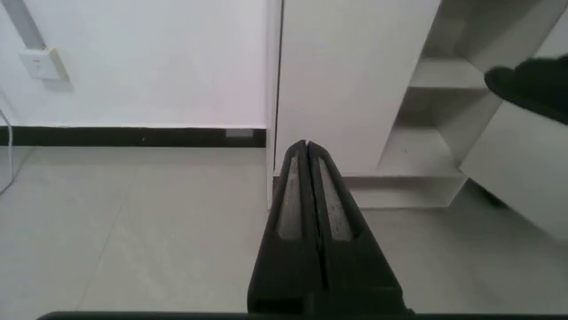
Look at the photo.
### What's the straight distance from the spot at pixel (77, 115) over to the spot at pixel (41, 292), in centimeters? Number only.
41.1

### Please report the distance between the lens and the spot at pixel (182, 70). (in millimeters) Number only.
664

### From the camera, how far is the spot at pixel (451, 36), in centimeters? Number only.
65.3

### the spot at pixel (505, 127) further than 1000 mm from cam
no

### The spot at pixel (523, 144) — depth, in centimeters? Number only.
50.4

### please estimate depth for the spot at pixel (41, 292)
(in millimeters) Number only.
511

